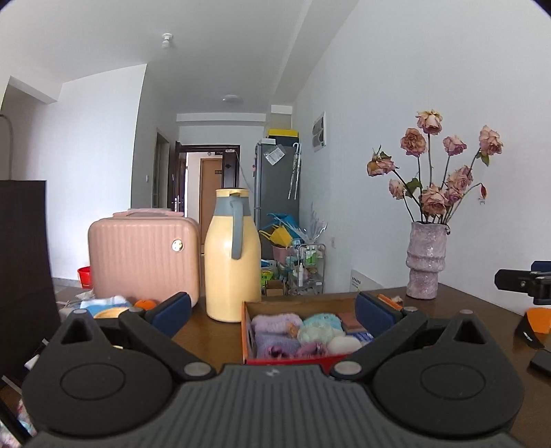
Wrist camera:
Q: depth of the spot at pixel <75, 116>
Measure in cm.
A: About 222.3cm from the camera.
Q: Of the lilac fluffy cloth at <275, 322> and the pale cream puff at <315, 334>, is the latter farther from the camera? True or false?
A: false
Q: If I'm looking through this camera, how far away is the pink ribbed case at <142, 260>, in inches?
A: About 22.3in.
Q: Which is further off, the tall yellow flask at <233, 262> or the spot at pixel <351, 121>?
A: The spot at pixel <351, 121> is the farther one.
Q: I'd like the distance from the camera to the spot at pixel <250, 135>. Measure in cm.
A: Looks like 465.9cm.
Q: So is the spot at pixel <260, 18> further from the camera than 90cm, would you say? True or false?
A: true
